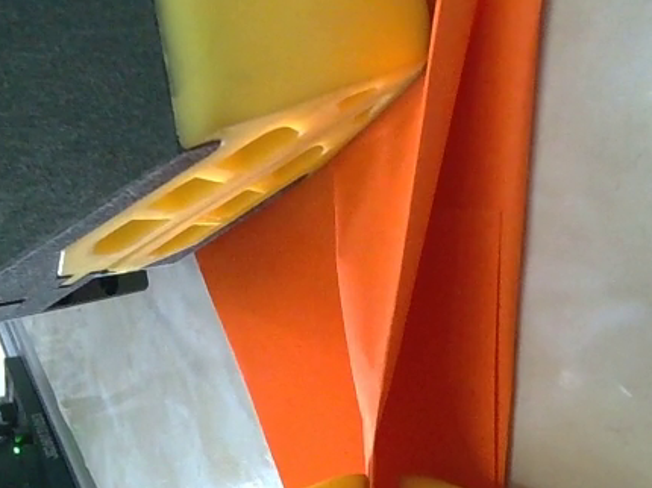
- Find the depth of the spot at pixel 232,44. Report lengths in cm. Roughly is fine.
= 7
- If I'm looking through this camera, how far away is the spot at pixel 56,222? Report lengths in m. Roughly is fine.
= 0.07
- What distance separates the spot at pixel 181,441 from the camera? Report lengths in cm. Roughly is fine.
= 19
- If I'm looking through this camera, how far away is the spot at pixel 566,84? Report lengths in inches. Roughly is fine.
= 3
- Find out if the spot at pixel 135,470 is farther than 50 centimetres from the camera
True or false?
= False.
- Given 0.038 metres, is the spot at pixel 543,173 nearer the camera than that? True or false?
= False.
